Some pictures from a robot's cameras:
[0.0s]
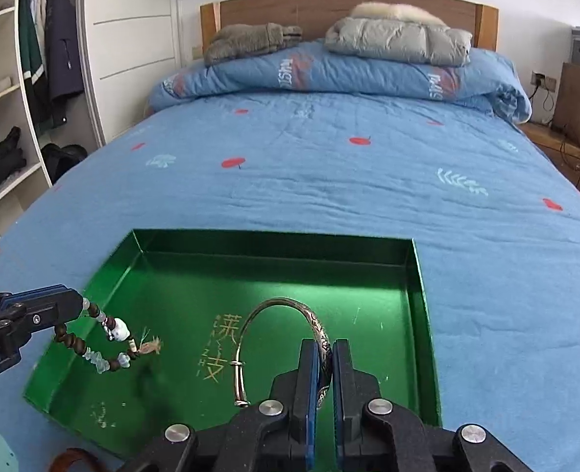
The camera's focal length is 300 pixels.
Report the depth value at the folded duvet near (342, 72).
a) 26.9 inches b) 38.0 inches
b
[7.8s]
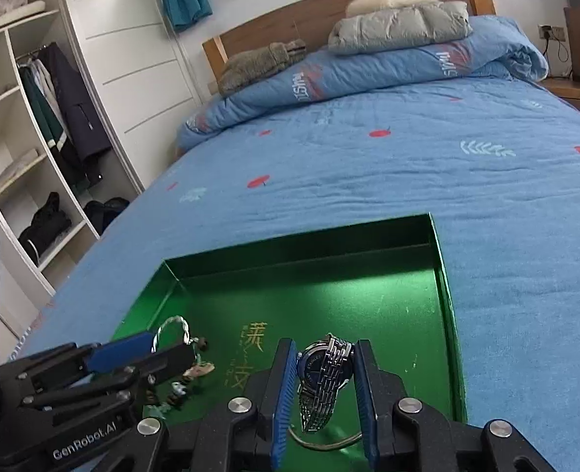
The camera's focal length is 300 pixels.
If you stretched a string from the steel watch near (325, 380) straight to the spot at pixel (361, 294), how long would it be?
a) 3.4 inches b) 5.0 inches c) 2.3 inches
b
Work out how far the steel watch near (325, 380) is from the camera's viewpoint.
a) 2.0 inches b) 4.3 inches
b
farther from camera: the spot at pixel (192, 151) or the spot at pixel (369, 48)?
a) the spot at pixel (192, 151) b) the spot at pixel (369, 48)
a
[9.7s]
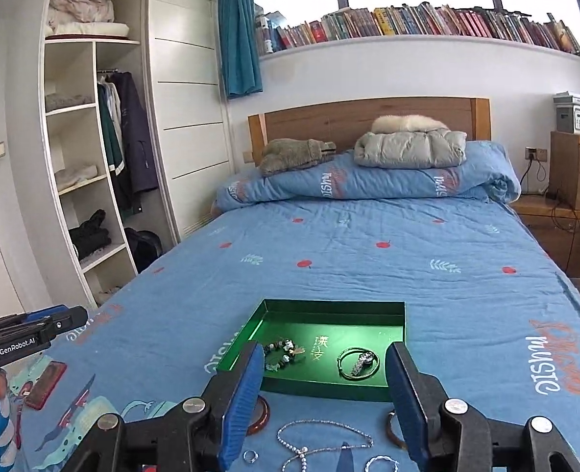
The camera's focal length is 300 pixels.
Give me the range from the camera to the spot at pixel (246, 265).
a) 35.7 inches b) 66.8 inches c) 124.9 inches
a
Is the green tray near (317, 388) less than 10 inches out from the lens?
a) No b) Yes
a
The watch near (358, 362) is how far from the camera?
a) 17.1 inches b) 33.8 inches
a
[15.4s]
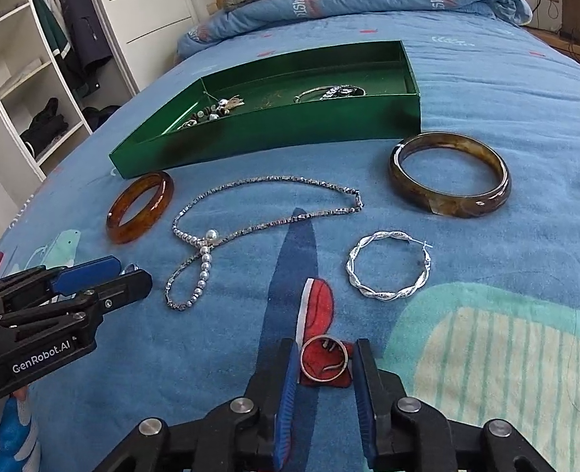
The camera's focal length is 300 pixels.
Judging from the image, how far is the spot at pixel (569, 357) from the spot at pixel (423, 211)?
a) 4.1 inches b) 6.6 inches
a
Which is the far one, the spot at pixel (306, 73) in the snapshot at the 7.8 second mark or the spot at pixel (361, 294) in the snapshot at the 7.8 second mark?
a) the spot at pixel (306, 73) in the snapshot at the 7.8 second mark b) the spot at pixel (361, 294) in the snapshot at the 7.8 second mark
a
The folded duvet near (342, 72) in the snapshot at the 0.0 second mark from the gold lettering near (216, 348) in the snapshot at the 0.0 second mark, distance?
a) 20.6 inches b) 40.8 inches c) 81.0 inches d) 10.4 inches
b
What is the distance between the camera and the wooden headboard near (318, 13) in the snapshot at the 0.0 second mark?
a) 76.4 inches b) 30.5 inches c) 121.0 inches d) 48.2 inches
d
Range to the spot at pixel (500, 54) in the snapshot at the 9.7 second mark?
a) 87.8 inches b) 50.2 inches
b
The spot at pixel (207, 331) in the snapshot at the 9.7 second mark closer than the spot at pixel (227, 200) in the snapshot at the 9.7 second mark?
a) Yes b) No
a
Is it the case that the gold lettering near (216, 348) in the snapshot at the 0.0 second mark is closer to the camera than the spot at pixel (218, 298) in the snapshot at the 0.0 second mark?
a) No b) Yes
b
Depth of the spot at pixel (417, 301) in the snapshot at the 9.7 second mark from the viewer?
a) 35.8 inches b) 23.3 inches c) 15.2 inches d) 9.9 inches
b
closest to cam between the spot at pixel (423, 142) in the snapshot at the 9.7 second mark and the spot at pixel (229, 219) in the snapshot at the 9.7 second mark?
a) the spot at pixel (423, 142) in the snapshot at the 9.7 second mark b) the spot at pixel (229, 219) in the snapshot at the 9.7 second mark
a
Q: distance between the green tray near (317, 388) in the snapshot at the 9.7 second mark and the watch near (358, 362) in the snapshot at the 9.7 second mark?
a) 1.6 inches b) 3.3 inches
b
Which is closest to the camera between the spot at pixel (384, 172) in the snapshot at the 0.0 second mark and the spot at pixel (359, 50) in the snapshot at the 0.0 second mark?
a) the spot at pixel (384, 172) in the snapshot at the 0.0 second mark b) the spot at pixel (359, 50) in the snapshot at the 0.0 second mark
a
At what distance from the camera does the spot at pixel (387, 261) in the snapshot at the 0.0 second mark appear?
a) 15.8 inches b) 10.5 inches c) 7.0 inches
b
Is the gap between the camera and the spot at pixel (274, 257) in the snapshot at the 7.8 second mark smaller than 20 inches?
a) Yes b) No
a
